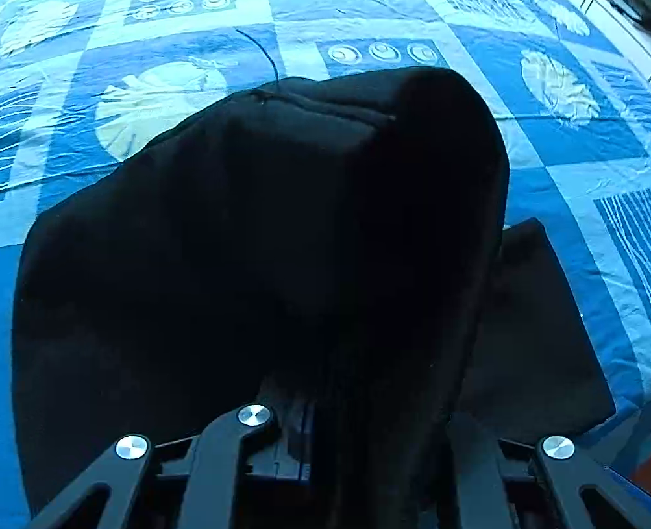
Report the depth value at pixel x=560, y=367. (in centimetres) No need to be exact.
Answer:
About 22 centimetres.
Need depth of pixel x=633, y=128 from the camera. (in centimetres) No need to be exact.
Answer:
About 40 centimetres.
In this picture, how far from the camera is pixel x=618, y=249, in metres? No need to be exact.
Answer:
About 0.30 metres.
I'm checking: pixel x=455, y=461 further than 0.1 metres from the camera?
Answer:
No.
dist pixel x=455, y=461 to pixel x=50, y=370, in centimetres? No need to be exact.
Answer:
About 15 centimetres.
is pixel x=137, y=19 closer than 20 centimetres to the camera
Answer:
No.
